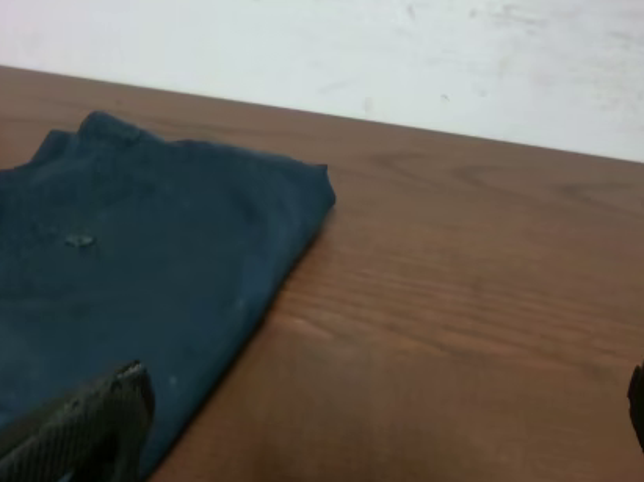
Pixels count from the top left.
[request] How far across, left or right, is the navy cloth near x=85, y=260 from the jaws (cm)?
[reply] left by 18.7
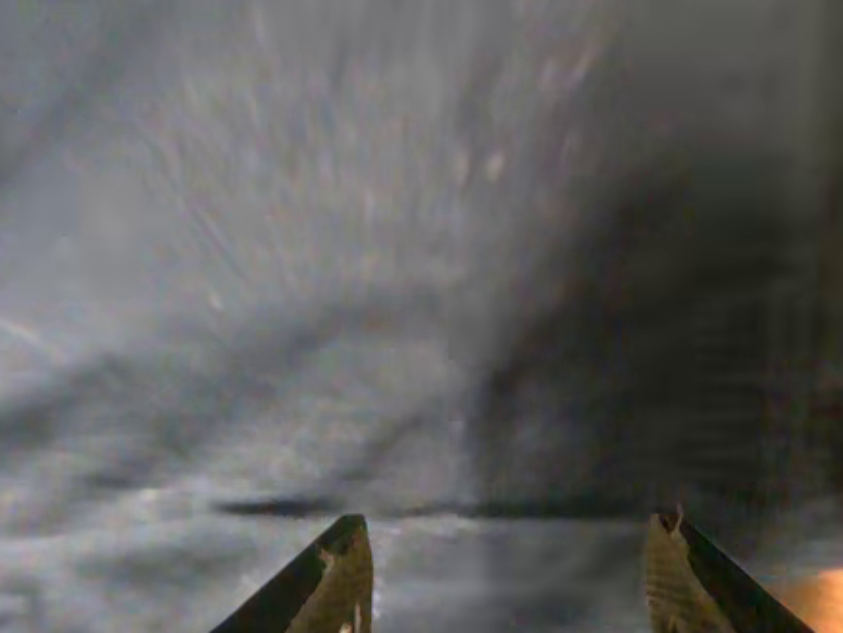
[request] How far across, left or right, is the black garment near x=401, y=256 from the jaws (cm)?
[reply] left by 2.2
